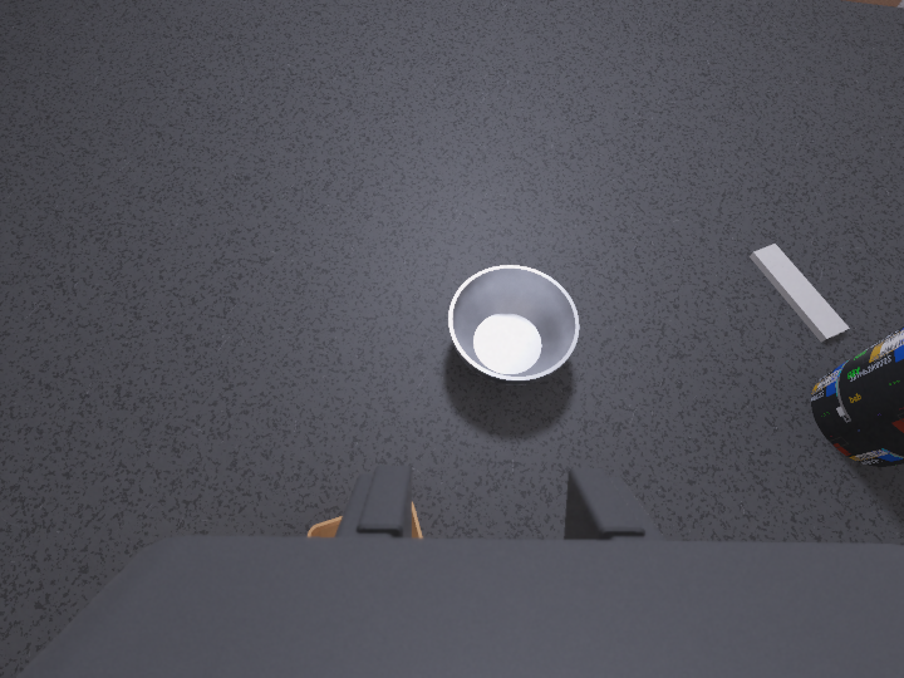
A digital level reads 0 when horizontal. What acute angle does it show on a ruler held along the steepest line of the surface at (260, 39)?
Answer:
about 0°
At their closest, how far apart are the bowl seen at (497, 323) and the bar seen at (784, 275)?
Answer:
about 18.7 centimeters
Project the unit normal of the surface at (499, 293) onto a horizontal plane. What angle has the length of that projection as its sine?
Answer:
about 60°
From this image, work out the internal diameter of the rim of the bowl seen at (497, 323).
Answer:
about 8.7 centimeters
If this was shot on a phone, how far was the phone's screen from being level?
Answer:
about 26°
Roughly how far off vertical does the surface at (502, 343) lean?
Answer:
about 90°
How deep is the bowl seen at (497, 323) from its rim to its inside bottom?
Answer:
about 3.8 centimeters
